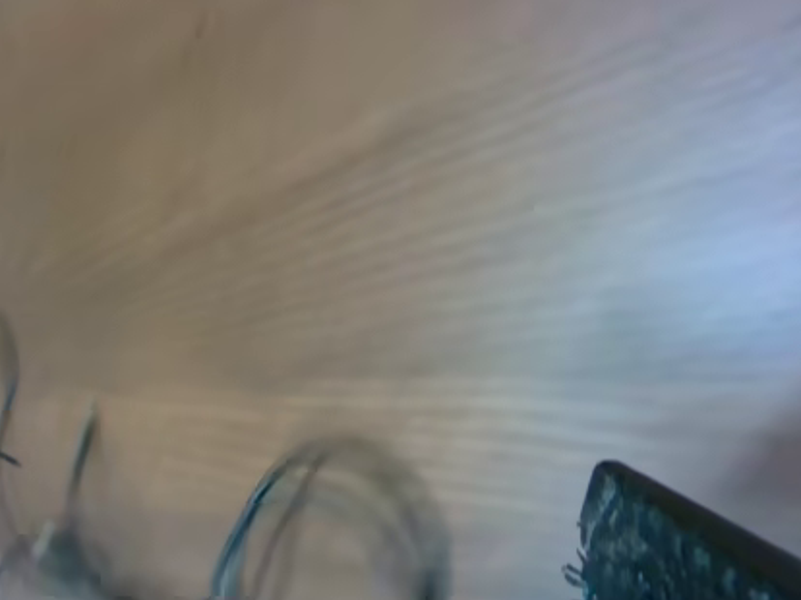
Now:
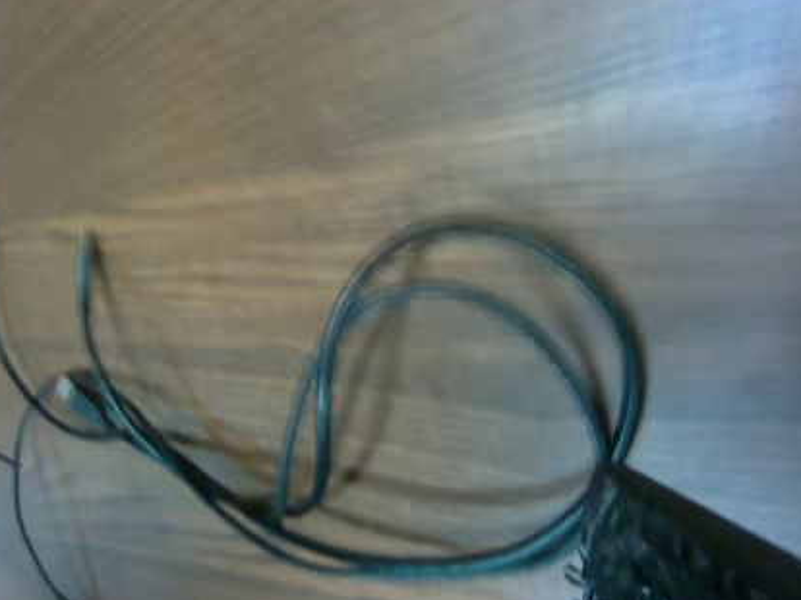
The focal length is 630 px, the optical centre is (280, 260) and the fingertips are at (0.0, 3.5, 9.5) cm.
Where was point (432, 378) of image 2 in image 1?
[315, 567]
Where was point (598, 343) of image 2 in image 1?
[410, 552]
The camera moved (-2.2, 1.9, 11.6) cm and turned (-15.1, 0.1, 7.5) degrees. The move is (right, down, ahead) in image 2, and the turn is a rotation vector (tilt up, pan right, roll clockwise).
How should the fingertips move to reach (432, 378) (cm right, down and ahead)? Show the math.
Match in image 1: (315, 567)
Lens distortion: small
With the camera's turn undone = (315, 567) rotated by (15.1, -0.1, -7.5) degrees = (337, 375)
Disparity in x = 337 - 432 = -95 px
Pixels from centre = 337 - 280 = 57 px
Depth = (focal length * move right - pixels from centre * move ahead) / disparity = (630 * (-2.2) - 57 * 11.6) / (-95) = (-1386 - 661.2) / (-95) = -2047.2 / (-95) = 21.5 cm
Right of the camera = (x - centre x) * depth / focal length = (432 - 280) * 21.5 / 630 = 5.2 cm
Down from the camera = (y - centre y) * depth / focal length = (378 - 260) * 21.5 / 630 = 4.0 cm
From the fingertips = (right, down, depth) - fingertips = (5.2, 4.0, 21.5) - (0.0, 3.5, 9.5) = (5.2, 0.5, 12.0) cm
Between the fingers? no
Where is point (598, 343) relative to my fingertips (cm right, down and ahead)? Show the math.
Match in image 1: (410, 552)
Lens distortion: small
With the camera's turn undone = (410, 552) rotated by (15.1, -0.1, -7.5) degrees = (423, 351)
Disparity in x = 423 - 598 = -175 px
Pixels from centre = 423 - 280 = 143 px
Depth = (focal length * move right - pixels from centre * move ahead) / disparity = (630 * (-2.2) - 143 * 11.6) / (-175) = (-1386 - 1658.8) / (-175) = -3044.8 / (-175) = 17.4 cm
Right of the camera = (x - centre x) * depth / focal length = (598 - 280) * 17.4 / 630 = 8.8 cm
Down from the camera = (y - centre y) * depth / focal length = (343 - 260) * 17.4 / 630 = 2.3 cm
From the fingertips = (right, down, depth) - fingertips = (8.8, 2.3, 17.4) - (0.0, 3.5, 9.5) = (8.8, -1.2, 7.9) cm
Between the fingers? no
